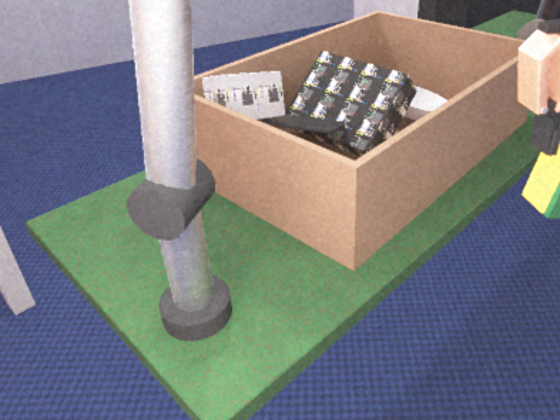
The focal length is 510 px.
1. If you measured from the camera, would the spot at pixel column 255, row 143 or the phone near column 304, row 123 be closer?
spot at pixel column 255, row 143
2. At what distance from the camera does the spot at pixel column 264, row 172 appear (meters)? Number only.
0.755
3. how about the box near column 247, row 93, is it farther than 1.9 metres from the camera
No.
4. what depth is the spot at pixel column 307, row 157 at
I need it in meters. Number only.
0.666
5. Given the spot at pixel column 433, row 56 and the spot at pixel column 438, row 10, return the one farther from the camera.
spot at pixel column 438, row 10
